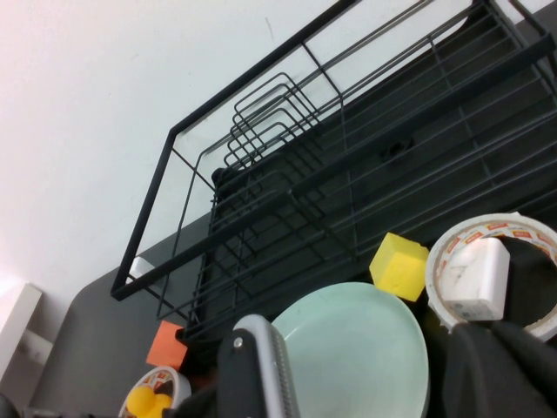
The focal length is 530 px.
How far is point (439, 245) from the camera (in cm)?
40.3
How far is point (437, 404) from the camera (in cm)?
37.4
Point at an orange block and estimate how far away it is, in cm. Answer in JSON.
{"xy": [167, 352], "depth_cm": 57.3}
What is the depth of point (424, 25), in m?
0.67
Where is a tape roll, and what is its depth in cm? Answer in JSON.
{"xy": [513, 225], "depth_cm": 39.4}
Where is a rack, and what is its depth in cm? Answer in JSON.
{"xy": [441, 138], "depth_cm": 54.1}
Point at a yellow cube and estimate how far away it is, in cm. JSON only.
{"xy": [397, 267], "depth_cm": 43.1}
